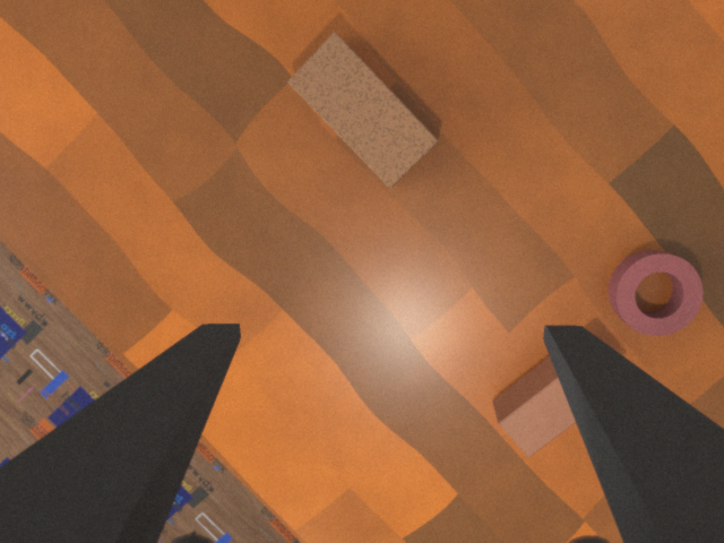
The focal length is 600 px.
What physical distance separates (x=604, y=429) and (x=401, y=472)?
384mm

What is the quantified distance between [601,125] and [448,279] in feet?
0.483

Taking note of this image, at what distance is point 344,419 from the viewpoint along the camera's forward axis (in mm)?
453

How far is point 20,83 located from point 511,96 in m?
0.342

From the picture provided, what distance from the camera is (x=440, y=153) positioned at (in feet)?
1.346

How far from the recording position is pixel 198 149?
0.429 metres

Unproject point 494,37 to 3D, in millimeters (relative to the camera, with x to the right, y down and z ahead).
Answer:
(88, -155, 393)

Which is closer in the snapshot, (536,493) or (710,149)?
(710,149)

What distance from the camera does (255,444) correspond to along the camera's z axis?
1.524 ft

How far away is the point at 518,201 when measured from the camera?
0.410 meters

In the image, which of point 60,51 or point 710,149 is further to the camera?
point 60,51

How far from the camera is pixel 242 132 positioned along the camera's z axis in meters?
0.424

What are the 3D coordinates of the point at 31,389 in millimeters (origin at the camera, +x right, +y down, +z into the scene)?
(-650, 233, 1221)

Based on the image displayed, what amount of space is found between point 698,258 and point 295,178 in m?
0.286

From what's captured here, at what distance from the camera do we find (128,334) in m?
0.460

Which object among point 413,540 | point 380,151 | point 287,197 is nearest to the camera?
point 380,151

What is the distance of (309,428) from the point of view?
1.500ft
